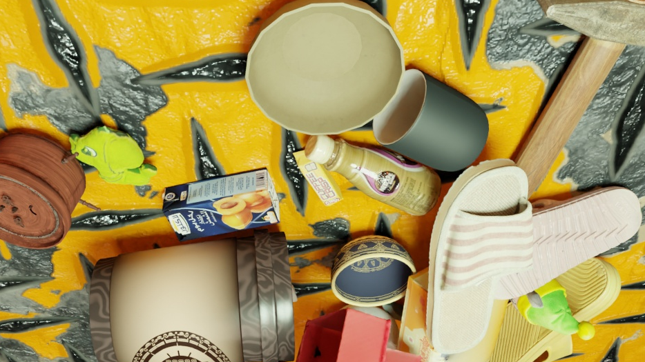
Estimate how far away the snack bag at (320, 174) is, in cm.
75.7
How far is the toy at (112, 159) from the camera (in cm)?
70.1
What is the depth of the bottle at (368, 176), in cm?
72.7
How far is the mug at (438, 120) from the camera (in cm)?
68.0
